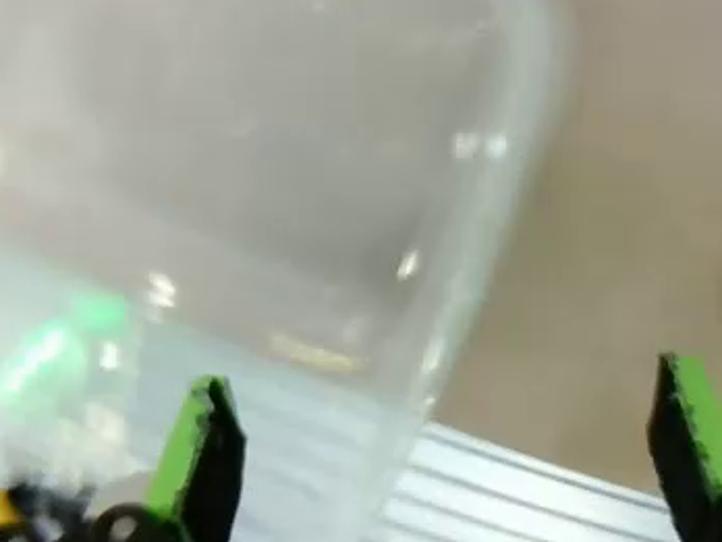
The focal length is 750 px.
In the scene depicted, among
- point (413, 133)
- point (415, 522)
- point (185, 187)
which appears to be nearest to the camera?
point (413, 133)

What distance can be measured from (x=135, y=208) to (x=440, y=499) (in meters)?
0.31

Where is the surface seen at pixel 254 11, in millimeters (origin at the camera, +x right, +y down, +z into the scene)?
(-43, -100, 280)

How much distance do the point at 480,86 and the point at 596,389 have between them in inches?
5.25

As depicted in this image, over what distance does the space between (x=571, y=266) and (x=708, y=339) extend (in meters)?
0.07

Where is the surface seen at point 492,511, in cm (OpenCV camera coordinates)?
(9.1, 17.3, 51.5)

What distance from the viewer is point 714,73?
24.0 centimetres

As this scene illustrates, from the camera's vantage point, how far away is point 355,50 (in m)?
0.27

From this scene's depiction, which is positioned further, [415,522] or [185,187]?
[415,522]

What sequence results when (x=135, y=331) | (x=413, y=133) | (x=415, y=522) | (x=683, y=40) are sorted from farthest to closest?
1. (x=415, y=522)
2. (x=135, y=331)
3. (x=413, y=133)
4. (x=683, y=40)

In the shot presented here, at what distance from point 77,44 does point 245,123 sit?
8.9 cm

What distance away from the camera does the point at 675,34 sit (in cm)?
23.9

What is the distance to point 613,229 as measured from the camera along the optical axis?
273 mm

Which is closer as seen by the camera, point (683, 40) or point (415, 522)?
point (683, 40)

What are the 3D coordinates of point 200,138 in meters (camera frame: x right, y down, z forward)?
(-0.068, -0.054, 0.307)

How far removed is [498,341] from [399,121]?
98mm

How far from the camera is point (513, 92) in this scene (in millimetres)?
264

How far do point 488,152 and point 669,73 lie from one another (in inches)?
2.87

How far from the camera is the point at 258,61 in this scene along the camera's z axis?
0.29 m

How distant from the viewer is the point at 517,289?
0.960 ft

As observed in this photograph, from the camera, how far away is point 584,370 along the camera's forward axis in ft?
0.98

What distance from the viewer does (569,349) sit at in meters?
0.30
